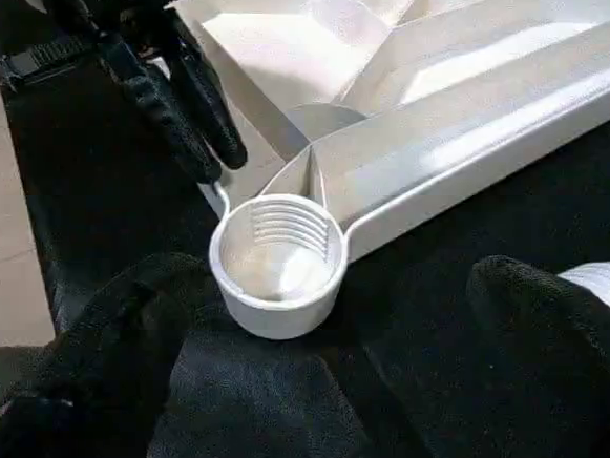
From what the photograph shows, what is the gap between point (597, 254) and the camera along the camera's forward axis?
0.230m

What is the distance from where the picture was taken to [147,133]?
0.280m

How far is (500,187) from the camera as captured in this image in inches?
10.22

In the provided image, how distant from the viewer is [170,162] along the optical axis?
26.5 centimetres

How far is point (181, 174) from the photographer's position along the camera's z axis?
10.17 inches

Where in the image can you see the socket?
(276,261)

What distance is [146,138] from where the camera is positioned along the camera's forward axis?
0.277 m

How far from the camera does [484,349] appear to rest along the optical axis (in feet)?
0.649
